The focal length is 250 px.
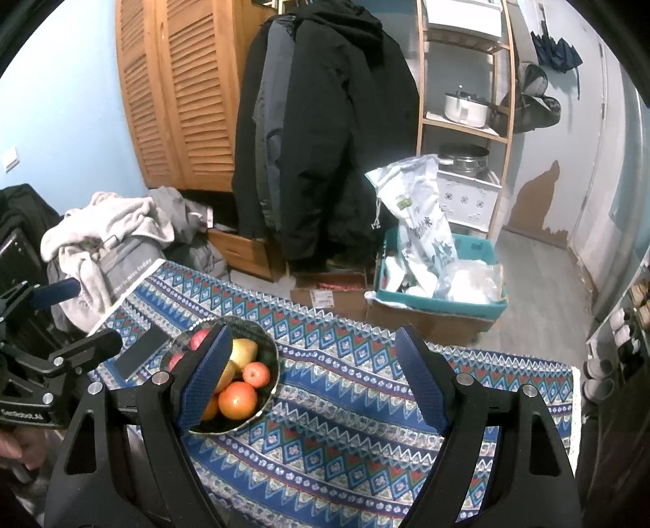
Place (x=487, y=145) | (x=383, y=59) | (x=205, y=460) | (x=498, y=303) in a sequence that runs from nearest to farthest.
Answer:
1. (x=205, y=460)
2. (x=498, y=303)
3. (x=383, y=59)
4. (x=487, y=145)

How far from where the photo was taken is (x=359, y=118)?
0.520m

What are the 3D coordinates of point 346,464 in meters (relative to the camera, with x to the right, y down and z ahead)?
(0.047, 0.299, 0.280)

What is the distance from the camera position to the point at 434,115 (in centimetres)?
63.7

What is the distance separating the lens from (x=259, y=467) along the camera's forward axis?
26.2 cm

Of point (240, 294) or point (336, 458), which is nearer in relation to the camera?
point (336, 458)

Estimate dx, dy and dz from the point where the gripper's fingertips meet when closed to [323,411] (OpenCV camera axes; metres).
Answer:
(0.013, 0.194, 0.211)

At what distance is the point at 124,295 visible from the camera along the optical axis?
0.552m

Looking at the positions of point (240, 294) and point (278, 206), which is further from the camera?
point (278, 206)

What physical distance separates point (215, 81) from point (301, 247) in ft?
1.948

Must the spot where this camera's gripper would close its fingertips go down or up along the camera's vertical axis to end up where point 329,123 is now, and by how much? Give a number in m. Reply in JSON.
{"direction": "up", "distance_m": 0.356}

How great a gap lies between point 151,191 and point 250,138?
0.560 metres

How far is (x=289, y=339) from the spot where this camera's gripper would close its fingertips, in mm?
358

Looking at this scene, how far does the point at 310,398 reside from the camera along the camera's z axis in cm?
35.4

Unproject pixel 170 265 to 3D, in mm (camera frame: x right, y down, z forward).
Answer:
(-406, 9, 628)

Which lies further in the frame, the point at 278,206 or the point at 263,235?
the point at 263,235

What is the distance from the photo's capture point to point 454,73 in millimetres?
623

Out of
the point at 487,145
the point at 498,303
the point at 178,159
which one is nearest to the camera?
the point at 498,303

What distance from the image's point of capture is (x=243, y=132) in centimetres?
61.4

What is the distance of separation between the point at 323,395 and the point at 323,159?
1.600 feet

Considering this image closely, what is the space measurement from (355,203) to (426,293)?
0.994 ft

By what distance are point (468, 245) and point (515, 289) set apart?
603 mm

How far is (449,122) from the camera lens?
1.876 ft

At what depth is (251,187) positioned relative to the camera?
0.694 meters

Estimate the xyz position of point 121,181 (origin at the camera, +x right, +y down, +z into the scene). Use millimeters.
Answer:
(-967, -406, 932)

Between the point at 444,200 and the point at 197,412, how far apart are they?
0.785 m

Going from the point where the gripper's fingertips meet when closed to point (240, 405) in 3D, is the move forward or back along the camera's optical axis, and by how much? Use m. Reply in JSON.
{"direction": "forward", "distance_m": 0.190}
